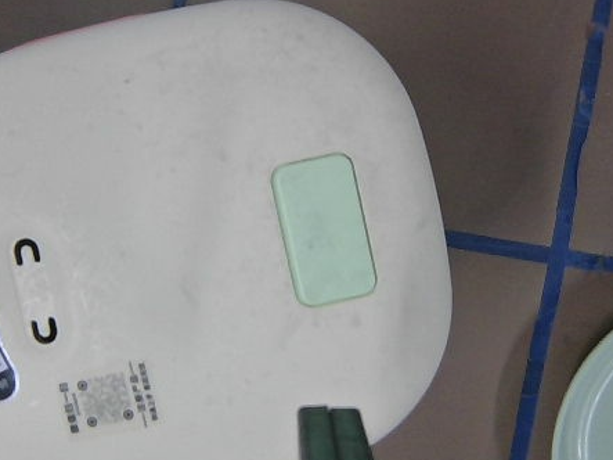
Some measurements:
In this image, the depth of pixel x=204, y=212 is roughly 19.9 centimetres.
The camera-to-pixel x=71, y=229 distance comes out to 20.0 centimetres.
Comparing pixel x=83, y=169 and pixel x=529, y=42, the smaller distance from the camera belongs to pixel x=83, y=169.
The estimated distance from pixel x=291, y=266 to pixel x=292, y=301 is 1.1 centimetres.
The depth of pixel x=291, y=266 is 20.1 centimetres.
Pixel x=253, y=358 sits 20.3 centimetres from the camera.
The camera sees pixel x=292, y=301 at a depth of 20.1 centimetres.
